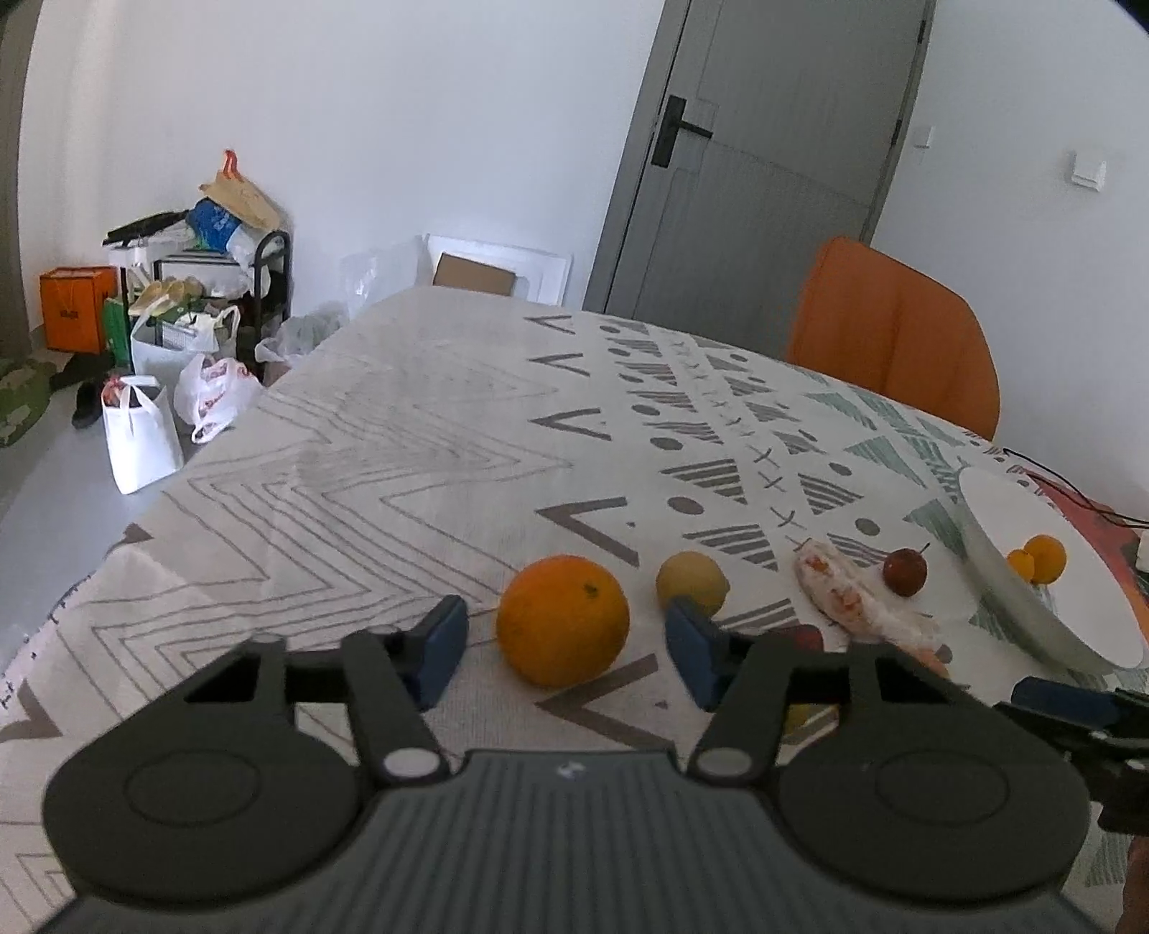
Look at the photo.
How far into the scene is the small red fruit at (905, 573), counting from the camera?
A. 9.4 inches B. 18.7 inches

A. 9.4 inches

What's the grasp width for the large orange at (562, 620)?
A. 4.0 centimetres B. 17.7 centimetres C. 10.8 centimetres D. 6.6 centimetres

A. 4.0 centimetres

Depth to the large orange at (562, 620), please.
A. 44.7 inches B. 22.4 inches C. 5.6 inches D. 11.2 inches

C. 5.6 inches

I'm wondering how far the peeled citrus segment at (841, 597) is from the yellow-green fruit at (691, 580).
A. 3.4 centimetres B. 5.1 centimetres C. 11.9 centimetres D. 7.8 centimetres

D. 7.8 centimetres

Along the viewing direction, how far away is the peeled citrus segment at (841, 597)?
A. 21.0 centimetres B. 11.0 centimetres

A. 21.0 centimetres

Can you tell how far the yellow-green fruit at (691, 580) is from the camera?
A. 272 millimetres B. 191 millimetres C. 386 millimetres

B. 191 millimetres

